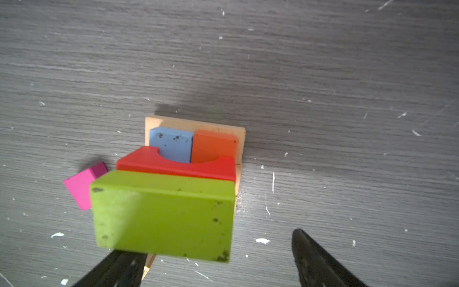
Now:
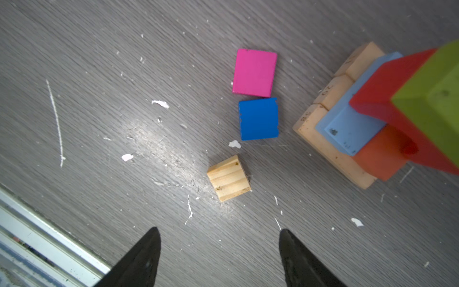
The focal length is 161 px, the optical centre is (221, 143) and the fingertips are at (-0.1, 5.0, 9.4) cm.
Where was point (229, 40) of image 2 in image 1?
[66, 167]
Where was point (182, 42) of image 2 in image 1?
[39, 188]
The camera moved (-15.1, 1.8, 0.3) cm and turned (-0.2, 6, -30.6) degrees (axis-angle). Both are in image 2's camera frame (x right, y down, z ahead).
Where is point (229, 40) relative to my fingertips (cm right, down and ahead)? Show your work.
Same point in image 1: (66, 167)
Lens distortion: small
With the camera's turn undone = (66, 167) rotated by (0.2, -6, 30.6) degrees = (41, 73)
Parallax in x = 41 - 229 = -188 px
Pixels from centre = 41 - 221 = -180 px
Depth = (focal length * move right - pixels from centre * move ahead) / parallax = (161 * (-15.1) - (-180) * 0.3) / (-188) = (-2431.1 - (-54)) / (-188) = -2377.1 / (-188) = 12.6 cm
Right of the camera ~ 0.6 cm
Down from the camera ~ -7.6 cm
From the fingertips = (right, down, depth) - fingertips = (0.6, -7.6, 12.6) - (-0.1, 5.0, 9.4) = (0.7, -12.6, 3.2) cm
Between the fingers? no
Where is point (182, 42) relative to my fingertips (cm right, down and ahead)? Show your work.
Same point in image 1: (39, 188)
Lens distortion: small
With the camera's turn undone = (39, 188) rotated by (0.2, -6, 30.6) degrees = (-1, 76)
Parallax in x = -1 - 182 = -183 px
Pixels from centre = -1 - 221 = -222 px
Depth = (focal length * move right - pixels from centre * move ahead) / parallax = (161 * (-15.1) - (-222) * 0.3) / (-183) = (-2431.1 - (-66.6)) / (-183) = -2364.5 / (-183) = 12.9 cm
Right of the camera ~ -3.2 cm
Down from the camera ~ -7.6 cm
From the fingertips = (right, down, depth) - fingertips = (-3.2, -7.6, 12.9) - (-0.1, 5.0, 9.4) = (-3.1, -12.6, 3.5) cm
Between the fingers? no
